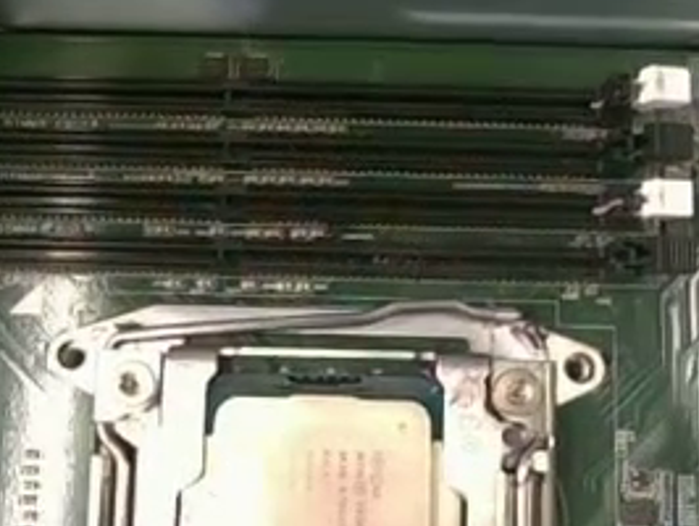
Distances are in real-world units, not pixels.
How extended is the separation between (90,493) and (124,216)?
51 millimetres

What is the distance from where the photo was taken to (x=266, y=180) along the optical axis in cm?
19.9

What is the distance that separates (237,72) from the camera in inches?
8.03

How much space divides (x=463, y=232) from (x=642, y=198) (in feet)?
0.110

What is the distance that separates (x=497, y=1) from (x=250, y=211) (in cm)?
6.1

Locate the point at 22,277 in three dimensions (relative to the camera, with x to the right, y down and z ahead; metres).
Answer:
(-0.062, 0.003, 0.198)

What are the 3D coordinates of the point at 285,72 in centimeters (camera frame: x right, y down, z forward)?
(-1.3, -3.7, 20.4)

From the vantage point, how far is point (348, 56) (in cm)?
20.4

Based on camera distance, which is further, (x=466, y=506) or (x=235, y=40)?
(x=235, y=40)

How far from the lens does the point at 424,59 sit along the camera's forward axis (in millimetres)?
203

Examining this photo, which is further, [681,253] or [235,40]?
[235,40]

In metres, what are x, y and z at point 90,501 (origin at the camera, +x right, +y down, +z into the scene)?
(-0.047, 0.043, 0.188)

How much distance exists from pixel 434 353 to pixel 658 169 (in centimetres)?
5.2

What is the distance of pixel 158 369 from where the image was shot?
0.191 m

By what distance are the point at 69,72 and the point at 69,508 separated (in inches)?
3.28

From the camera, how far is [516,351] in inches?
7.59

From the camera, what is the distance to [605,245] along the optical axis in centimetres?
19.3

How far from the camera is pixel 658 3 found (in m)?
0.190

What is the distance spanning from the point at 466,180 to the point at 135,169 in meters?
0.063

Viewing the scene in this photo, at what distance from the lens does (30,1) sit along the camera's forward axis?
7.90 inches
